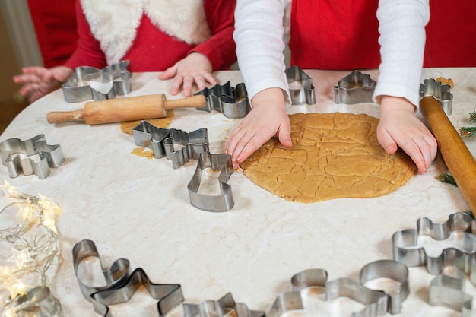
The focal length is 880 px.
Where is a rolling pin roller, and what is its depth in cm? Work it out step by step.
Position in the image: (126, 109)
Edge pixels: (47, 118), (204, 99)
Size in pixels = sqrt((204 - 47)^2 + (118 - 99)^2) = 158 px
Actual size ≈ 22.0 cm
Depth = focal length * actual size / size in pixels = 880 * 22.0 / 158 = 122.5 cm
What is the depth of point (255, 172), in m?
1.076
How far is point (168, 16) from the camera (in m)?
1.458
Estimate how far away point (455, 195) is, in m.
0.999
